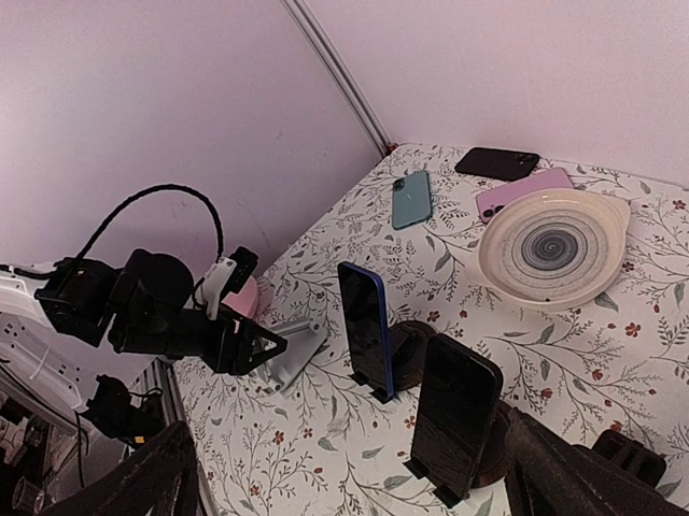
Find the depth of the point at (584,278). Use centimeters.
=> Approximately 34.0 centimeters.
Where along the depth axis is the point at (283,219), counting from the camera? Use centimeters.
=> About 80.6 centimeters from the camera.
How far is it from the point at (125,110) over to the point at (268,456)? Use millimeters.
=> Close to 634 millimeters.
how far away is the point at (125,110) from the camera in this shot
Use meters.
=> About 0.566 meters from the camera.
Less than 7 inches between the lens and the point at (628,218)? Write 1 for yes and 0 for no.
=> 0
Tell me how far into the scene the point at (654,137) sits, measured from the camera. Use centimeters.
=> Somewhere near 33.0 centimeters.
